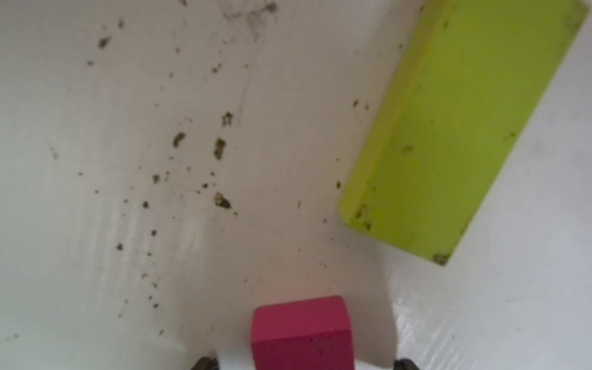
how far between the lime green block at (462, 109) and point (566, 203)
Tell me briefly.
As the crow flies, the lime green block at (462, 109) to point (566, 203) is 5.0cm.
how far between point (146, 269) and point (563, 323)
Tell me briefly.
As the crow flies, point (146, 269) to point (563, 323) is 13.7cm.
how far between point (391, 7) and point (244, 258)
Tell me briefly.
As the crow flies, point (391, 7) to point (244, 258) is 7.2cm.
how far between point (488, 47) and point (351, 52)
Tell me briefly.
As the crow flies, point (488, 47) to point (351, 52) is 2.9cm.
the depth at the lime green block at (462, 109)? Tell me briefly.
Looking through the camera, the lime green block at (462, 109) is about 6.3cm away.
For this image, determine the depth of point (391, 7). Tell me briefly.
The range from the camera to point (391, 7) is 7.1cm.
